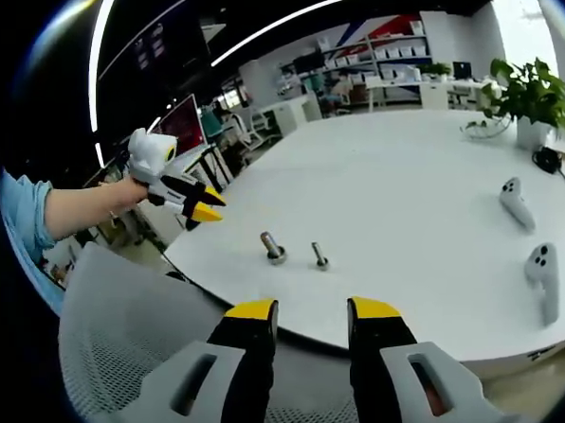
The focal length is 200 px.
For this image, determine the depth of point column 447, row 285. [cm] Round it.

Point column 447, row 285 sits about 20 cm away.

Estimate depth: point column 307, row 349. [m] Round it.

The depth is 0.23 m.

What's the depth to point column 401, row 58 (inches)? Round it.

It's about 118 in away.

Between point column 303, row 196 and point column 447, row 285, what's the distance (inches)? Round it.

About 16 in.

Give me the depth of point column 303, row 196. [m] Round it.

Depth: 0.53 m.

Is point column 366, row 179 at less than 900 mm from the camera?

Yes.

